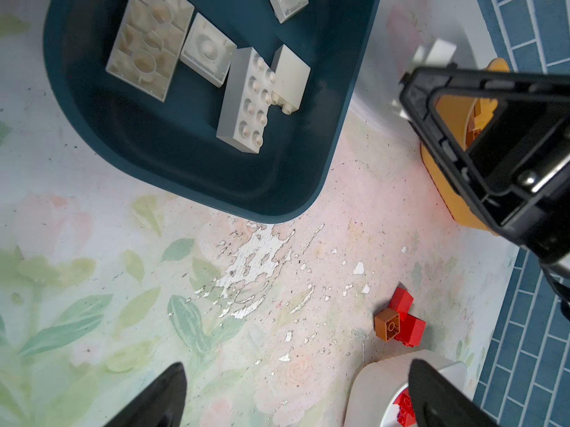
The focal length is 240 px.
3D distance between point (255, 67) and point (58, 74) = 11.6 cm
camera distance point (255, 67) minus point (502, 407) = -39.4 cm
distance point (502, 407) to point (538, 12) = 83.8 cm
